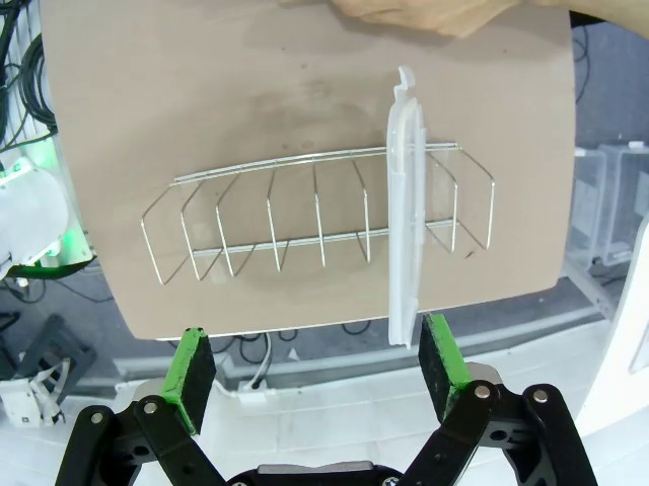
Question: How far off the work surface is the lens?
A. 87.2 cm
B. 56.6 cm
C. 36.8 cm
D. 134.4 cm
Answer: C

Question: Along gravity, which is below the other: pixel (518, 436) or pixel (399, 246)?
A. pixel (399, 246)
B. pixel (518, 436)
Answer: A

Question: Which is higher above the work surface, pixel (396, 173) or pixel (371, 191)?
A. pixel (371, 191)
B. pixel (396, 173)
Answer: B

